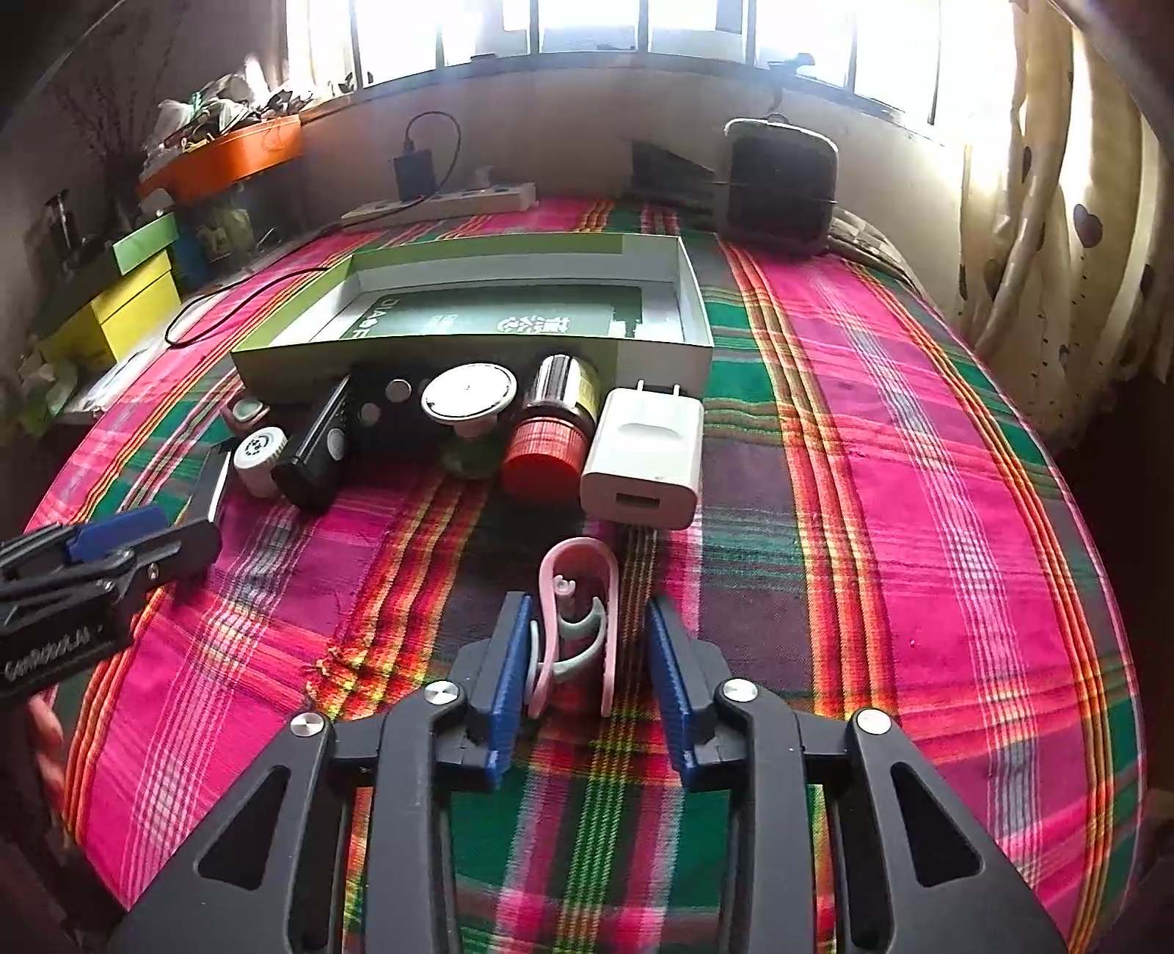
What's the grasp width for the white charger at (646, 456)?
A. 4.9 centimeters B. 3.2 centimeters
B

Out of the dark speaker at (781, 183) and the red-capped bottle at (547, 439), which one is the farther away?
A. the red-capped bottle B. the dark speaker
B

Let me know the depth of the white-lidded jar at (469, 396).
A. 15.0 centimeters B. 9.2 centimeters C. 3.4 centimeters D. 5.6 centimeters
A

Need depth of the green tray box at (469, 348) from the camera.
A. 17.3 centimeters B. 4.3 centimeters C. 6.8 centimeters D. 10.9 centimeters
A

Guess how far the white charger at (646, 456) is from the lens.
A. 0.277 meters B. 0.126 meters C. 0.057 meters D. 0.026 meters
B

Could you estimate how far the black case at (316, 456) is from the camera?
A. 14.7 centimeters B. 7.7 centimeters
A

